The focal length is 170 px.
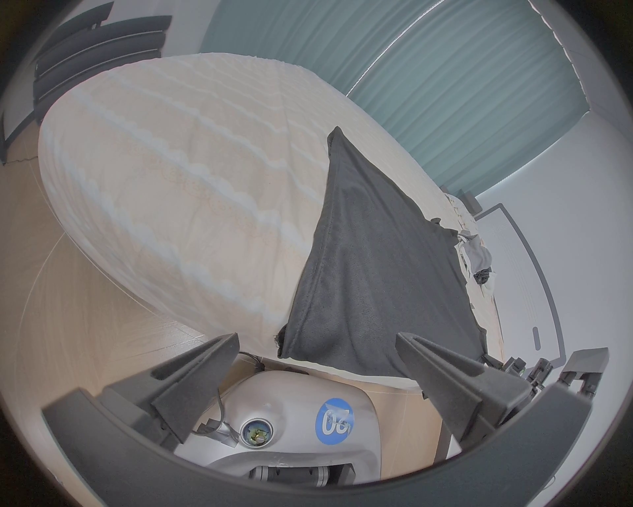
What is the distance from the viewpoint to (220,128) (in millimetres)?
167

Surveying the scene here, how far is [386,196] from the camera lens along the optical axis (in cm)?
33.1

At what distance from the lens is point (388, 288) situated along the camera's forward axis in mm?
209

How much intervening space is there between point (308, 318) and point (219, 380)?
85 mm

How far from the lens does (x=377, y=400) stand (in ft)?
1.924

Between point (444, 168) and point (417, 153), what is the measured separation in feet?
1.142

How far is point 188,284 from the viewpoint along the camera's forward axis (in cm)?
12.3

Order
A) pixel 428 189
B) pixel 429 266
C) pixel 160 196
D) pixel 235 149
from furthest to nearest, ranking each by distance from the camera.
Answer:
pixel 428 189 > pixel 429 266 > pixel 235 149 > pixel 160 196

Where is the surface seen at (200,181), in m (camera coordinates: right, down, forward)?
(-0.103, -0.065, 0.130)

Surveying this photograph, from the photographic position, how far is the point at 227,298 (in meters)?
0.130

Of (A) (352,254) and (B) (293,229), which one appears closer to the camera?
(B) (293,229)

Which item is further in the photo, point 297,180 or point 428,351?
point 297,180

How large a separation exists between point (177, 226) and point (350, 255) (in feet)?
0.548

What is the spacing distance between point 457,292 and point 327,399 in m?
0.428

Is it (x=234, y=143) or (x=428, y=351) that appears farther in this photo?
(x=234, y=143)

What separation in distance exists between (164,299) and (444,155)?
83.35 inches

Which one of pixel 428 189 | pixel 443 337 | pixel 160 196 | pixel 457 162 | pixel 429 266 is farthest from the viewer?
pixel 457 162

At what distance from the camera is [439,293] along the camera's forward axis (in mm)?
307

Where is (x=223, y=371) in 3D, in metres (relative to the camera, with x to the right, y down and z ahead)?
(-0.049, 0.063, 0.074)

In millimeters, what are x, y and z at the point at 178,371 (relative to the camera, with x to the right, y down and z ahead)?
(-54, 46, 48)

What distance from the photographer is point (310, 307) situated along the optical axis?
0.473 ft

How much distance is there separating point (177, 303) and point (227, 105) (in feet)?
0.944

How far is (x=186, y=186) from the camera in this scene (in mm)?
122
